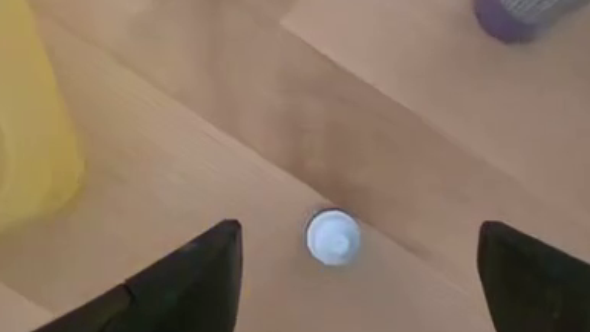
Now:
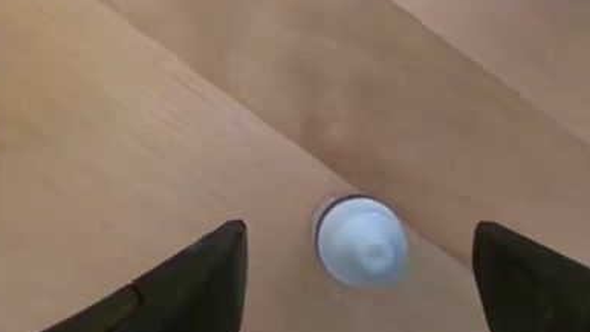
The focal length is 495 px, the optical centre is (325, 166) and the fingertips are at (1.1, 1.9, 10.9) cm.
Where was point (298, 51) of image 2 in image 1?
[285, 108]
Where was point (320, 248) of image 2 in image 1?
[309, 244]
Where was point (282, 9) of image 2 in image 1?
[273, 80]
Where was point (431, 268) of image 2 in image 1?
[388, 255]
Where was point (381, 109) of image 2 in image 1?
[345, 145]
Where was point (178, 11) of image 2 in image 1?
[204, 86]
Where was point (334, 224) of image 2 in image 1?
[316, 228]
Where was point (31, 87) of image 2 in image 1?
[108, 146]
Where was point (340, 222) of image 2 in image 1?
[320, 226]
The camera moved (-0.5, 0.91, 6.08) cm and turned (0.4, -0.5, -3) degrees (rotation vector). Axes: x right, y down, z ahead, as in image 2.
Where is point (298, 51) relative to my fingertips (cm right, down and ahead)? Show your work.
In image 1: (285, 108)
Lens distortion: small
Without the rotation = (285, 108) rotated by (-0.4, 0.5, 3) degrees = (292, 110)
Parallax in y = 110 - 51 = 59 px
Pixels from centre = 110 - 166 = -56 px
Depth = (focal length * move down - pixels from centre * move ahead) / parallax = (495 * 0.91 - (-56) * 6.08) / 59 = (450.45 - (-340.48)) / 59 = 790.93 / 59 = 13.4 cm
Right of the camera = (x - centre x) * depth / focal length = (298 - 325) * 13.4 / 495 = -0.7 cm
Down from the camera = (y - centre y) * depth / focal length = (51 - 166) * 13.4 / 495 = -3.1 cm
Offset = (right, down, depth) - fingertips = (-0.7, -3.1, 13.4) - (1.1, 1.9, 10.9) = (-1.8, -5.0, 2.5) cm
Would the fingertips close on that exact spot? no
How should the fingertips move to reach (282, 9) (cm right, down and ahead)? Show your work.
In image 1: (273, 80)
Lens distortion: small
Without the rotation = (273, 80) rotated by (-0.4, 0.5, 3) degrees = (282, 81)
Parallax in y = 81 - 9 = 72 px
Pixels from centre = 81 - 166 = -85 px
Depth = (focal length * move down - pixels from centre * move ahead) / parallax = (495 * 0.91 - (-85) * 6.08) / 72 = (450.45 - (-516.8)) / 72 = 967.25 / 72 = 13.4 cm
Right of the camera = (x - centre x) * depth / focal length = (282 - 325) * 13.4 / 495 = -1.2 cm
Down from the camera = (y - centre y) * depth / focal length = (9 - 166) * 13.4 / 495 = -4.3 cm
Offset = (right, down, depth) - fingertips = (-1.2, -4.3, 13.4) - (1.1, 1.9, 10.9) = (-2.3, -6.2, 2.5) cm
Would the fingertips close on that exact spot? no
